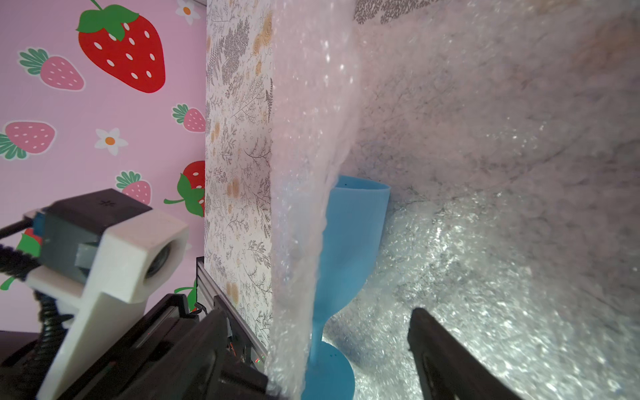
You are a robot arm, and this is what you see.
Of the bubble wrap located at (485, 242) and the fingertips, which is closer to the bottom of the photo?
The fingertips are nearer the bottom of the photo than the bubble wrap located at (485, 242).

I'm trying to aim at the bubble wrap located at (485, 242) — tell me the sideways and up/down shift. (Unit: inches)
Just 4.0 in to the right and 0.2 in up.

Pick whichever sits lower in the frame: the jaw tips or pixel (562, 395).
Pixel (562, 395) is lower in the frame.

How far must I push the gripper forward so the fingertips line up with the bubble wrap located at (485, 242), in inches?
1.9 in from the fingertips.

